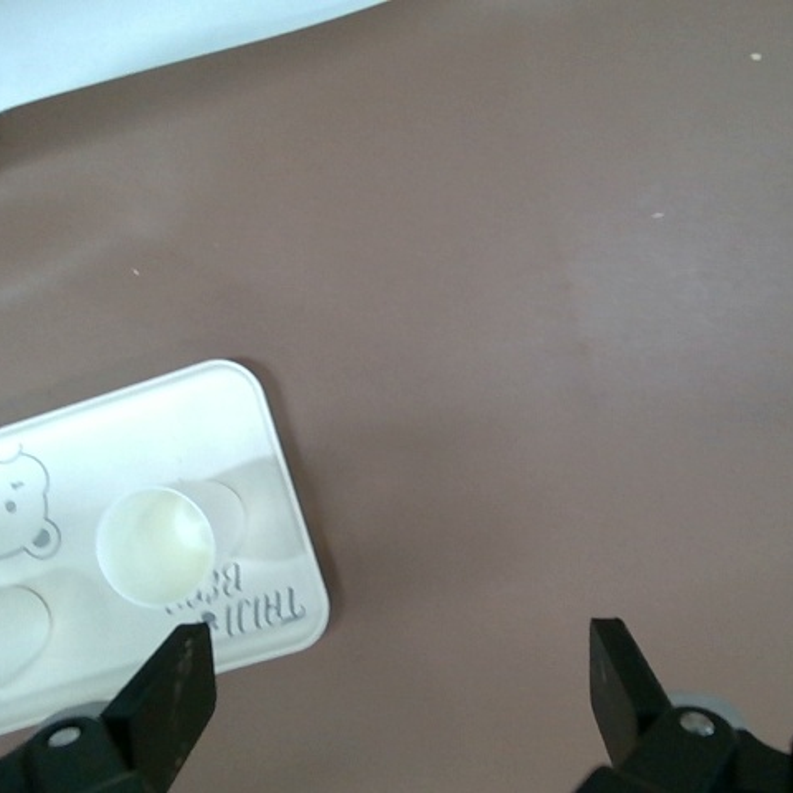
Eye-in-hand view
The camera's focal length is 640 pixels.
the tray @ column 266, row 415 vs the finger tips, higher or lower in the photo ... higher
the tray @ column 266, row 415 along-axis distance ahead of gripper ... 31 centimeters
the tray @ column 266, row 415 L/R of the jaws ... left
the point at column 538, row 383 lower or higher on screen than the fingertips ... higher
